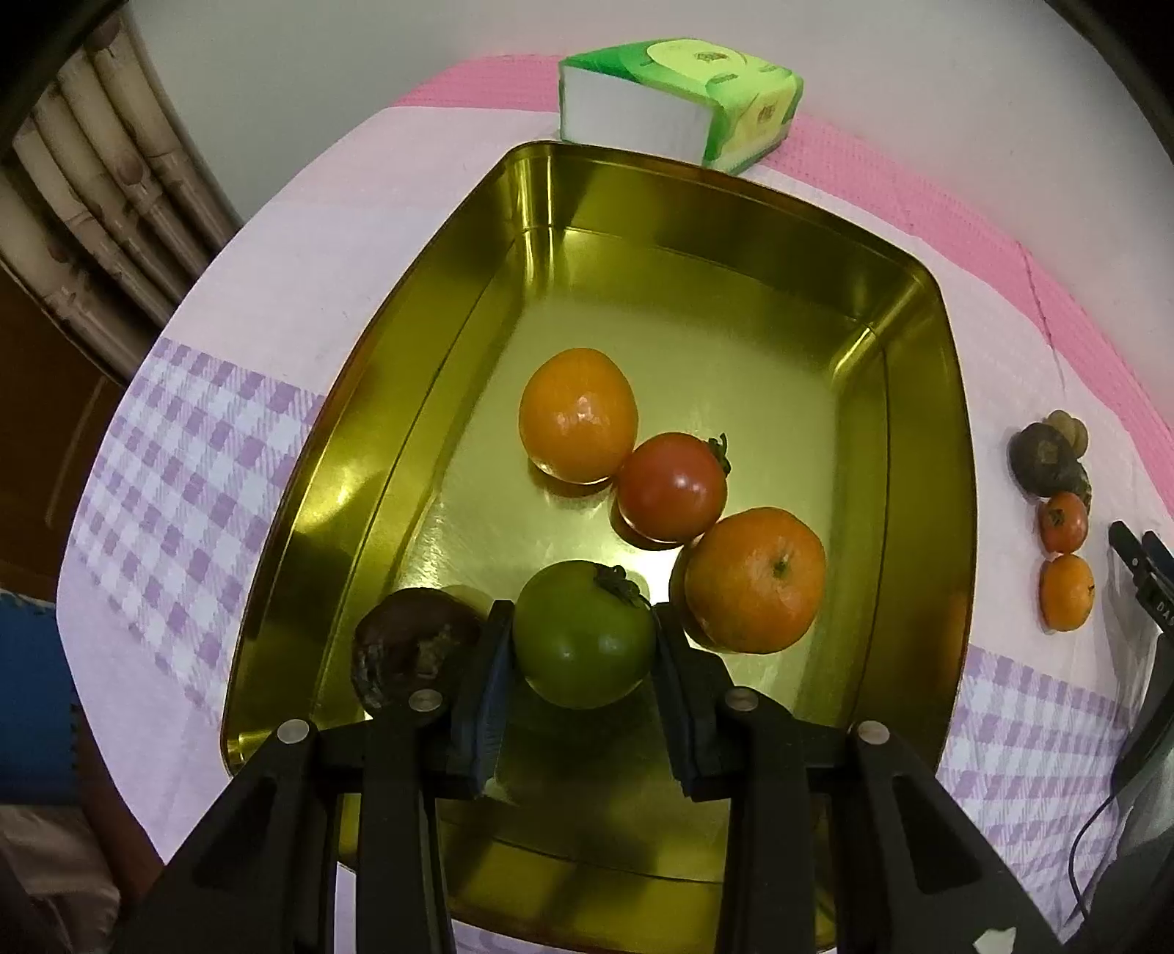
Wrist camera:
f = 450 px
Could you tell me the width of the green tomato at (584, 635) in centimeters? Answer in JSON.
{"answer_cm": 3.4}
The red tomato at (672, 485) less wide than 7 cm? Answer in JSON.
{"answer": true}
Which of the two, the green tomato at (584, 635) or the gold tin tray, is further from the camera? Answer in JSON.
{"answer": "gold tin tray"}
